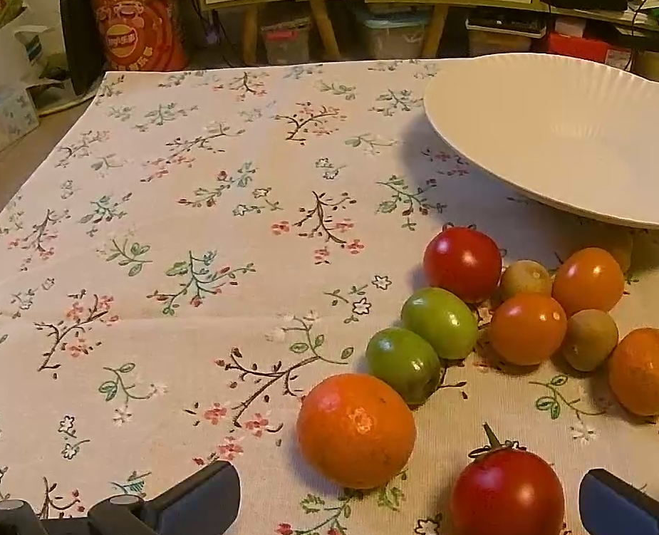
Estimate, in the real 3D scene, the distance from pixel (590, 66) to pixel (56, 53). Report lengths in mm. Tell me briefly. Approximately 1550 millimeters.
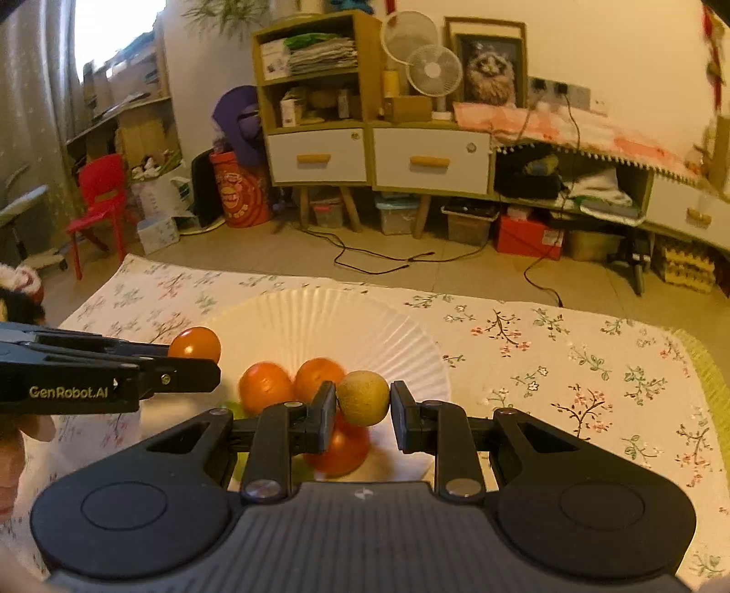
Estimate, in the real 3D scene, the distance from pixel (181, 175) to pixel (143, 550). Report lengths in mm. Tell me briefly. Approximately 1748 millimeters.
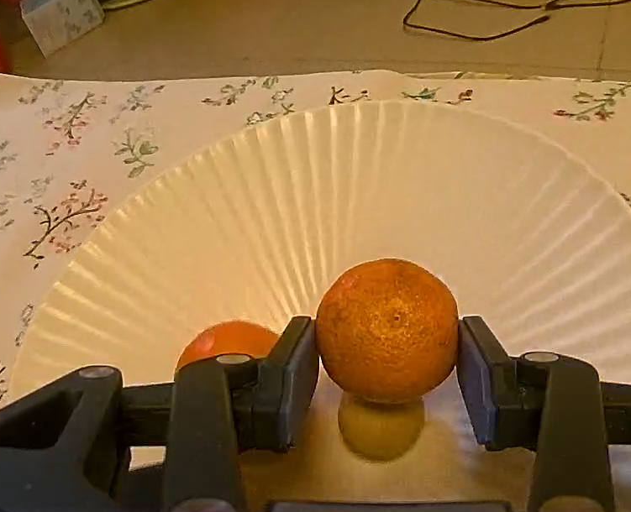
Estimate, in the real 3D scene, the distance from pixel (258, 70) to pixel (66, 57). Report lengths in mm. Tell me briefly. Approximately 597 millimeters.
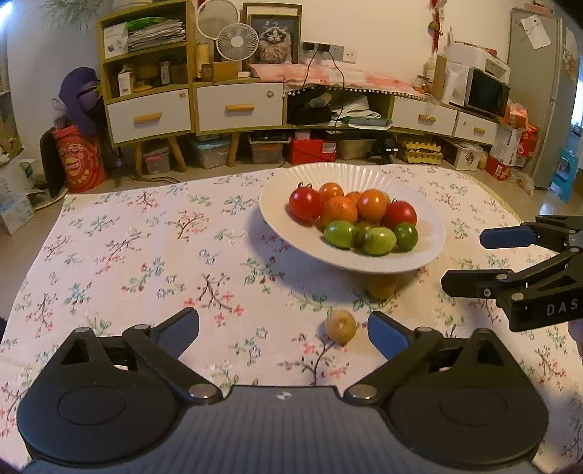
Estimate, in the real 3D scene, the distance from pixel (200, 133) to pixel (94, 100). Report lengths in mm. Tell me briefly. Approximately 532 millimeters.
